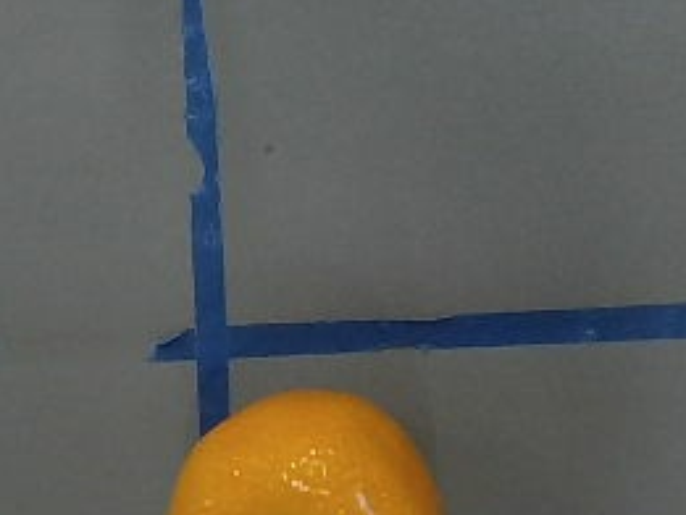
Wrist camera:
Between the surface at (666, 466) and the surface at (53, 137), how far is it?

About 208 mm

Need depth of the surface at (53, 137) from the camera.

About 380 mm

What's the range from the camera to the surface at (153, 32)?

About 374 mm

I'd like the distance from the camera to the surface at (561, 174).

About 348 mm

